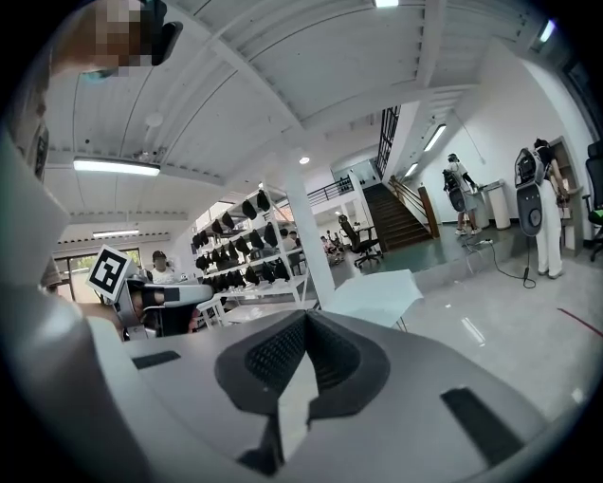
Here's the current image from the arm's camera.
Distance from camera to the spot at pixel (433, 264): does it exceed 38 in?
yes
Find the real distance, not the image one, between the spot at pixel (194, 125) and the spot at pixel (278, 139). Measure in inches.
It comes to 50.6 in.
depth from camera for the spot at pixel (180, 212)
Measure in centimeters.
337.0 cm, roughly.
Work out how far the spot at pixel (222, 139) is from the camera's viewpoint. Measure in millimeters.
Around 1777 mm.
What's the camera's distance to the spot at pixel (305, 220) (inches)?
Approximately 80.1 in.
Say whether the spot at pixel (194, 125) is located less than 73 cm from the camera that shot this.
no
